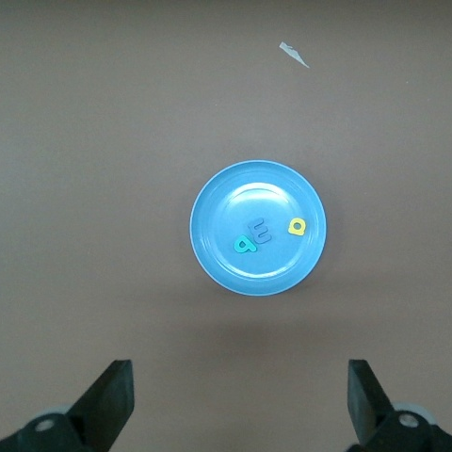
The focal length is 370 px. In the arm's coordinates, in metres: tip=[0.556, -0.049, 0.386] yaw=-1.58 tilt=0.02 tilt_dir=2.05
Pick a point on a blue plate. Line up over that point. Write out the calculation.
Blue plate: pixel (258, 221)
Where the gripper would land: (262, 246)
Offset right in the image ≈ -0.005 m
Offset up in the image ≈ 0.038 m
Image right, in the arm's axes = (cos(yaw), sin(yaw)) = (cos(-1.58), sin(-1.58)) = (-0.009, -1.000)
Image up, in the arm's axes = (-sin(yaw), cos(yaw)) = (1.000, -0.009)
Move = offset right · image right + offset up · image up = -0.005 · (-0.009, -1.000) + 0.038 · (1.000, -0.009) = (0.038, 0.005) m
New position = tip + move = (0.556, -0.049) + (0.038, 0.005) = (0.594, -0.044) m
Length of the move = √(0.038² + 0.005²) = 0.038 m
Lined up already (within 0.02 m)? 0.038 ≥ 0.02, so no
